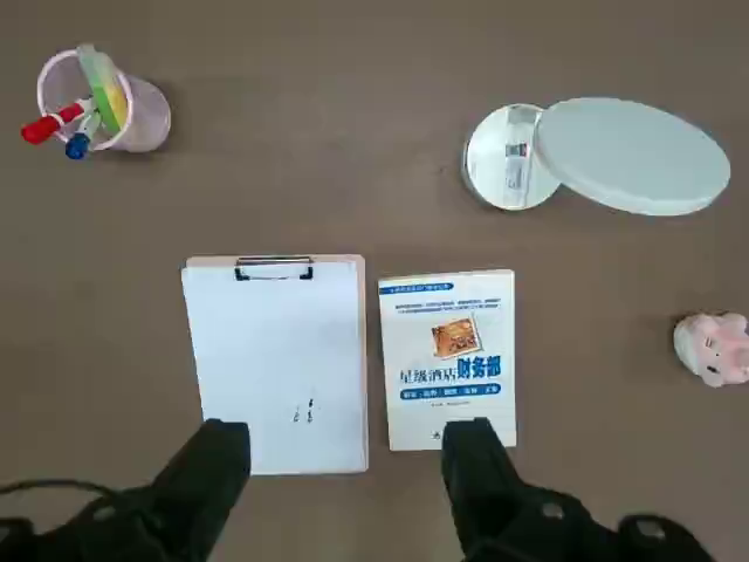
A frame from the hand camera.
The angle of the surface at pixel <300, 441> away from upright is 89°.
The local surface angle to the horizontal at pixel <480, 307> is 2°.
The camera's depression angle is 77°.
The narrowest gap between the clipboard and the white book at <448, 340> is 2 centimeters.
